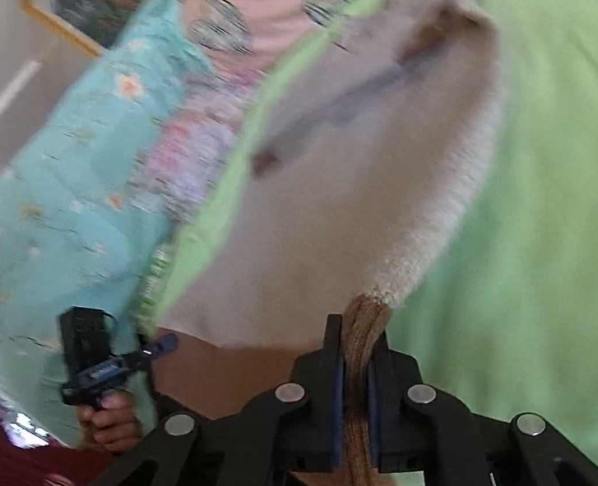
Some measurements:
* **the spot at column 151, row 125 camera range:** 89.1 centimetres
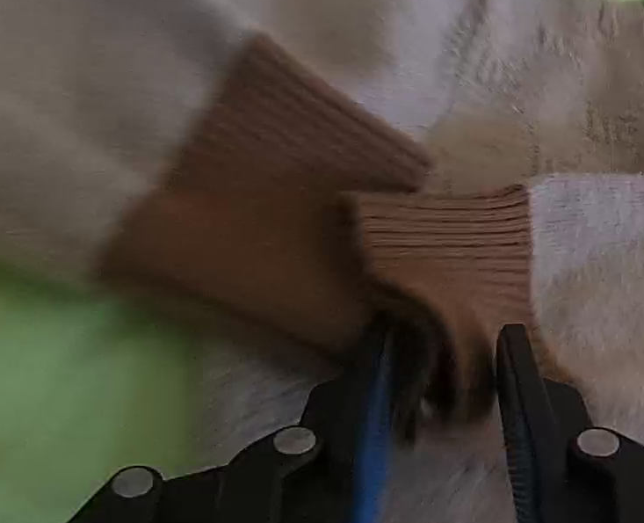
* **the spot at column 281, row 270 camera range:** 12.8 centimetres
